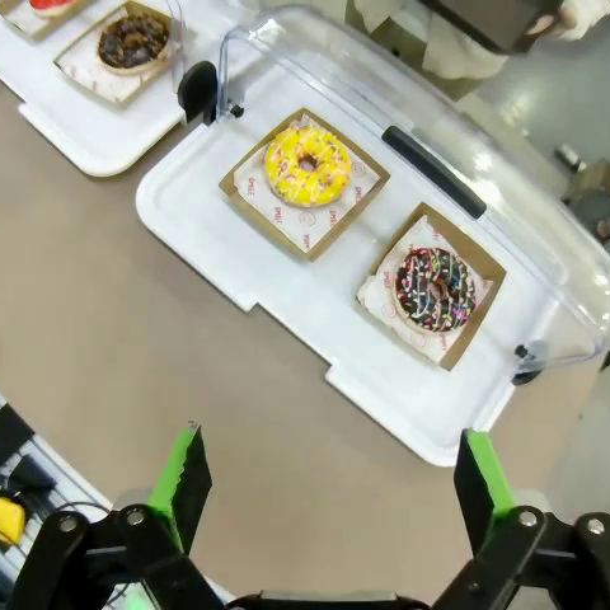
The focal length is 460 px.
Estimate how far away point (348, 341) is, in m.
0.48
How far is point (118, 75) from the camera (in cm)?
48.0
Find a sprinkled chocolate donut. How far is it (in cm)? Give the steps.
Location: (432, 285)
Endpoints: (435, 248), (435, 332)
Size in the image = 332 - 248 = 84 px
Actual size ≈ 9.0 cm
Depth = focal length · actual size / size in the image = 460 · 9.0 / 84 = 49.3 cm
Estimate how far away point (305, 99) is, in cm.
51.6
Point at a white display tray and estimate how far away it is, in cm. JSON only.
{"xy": [425, 403], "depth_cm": 48.3}
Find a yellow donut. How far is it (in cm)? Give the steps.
Location: (308, 165)
Endpoints: (266, 167), (351, 167)
Size in the image = 351 - 266 = 85 px
Actual size ≈ 9.2 cm
Depth = focal length · actual size / size in the image = 460 · 9.2 / 85 = 49.8 cm
